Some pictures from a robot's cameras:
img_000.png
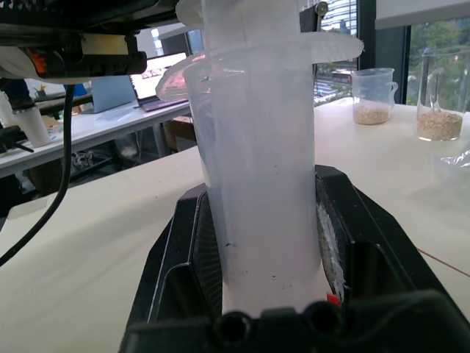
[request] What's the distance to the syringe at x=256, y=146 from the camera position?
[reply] From where the picture was taken, the syringe at x=256, y=146 is about 74 mm away.
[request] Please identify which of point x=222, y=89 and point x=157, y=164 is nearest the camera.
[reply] Out of point x=222, y=89 and point x=157, y=164, closest to the camera is point x=222, y=89.
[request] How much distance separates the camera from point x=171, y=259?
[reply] Along the camera's viewing axis, point x=171, y=259 is 64 mm out.
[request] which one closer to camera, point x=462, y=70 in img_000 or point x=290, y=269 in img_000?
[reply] From the camera's viewpoint, the closer of point x=462, y=70 in img_000 and point x=290, y=269 in img_000 is point x=290, y=269 in img_000.
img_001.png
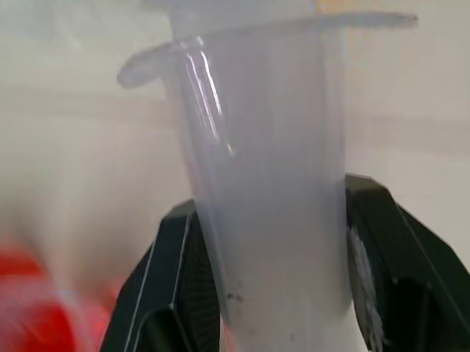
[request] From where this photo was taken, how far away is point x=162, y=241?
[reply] The distance between the lens and point x=162, y=241 is 69 mm.
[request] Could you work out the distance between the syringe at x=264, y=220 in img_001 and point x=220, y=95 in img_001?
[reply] The syringe at x=264, y=220 in img_001 and point x=220, y=95 in img_001 sit about 25 mm from each other.
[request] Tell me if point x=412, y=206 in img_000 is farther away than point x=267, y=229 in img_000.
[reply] Yes.
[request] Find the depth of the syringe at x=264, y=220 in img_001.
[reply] The scene depth at the syringe at x=264, y=220 in img_001 is 75 mm.
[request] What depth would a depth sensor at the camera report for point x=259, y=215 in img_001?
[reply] The picture puts point x=259, y=215 in img_001 at a depth of 75 mm.
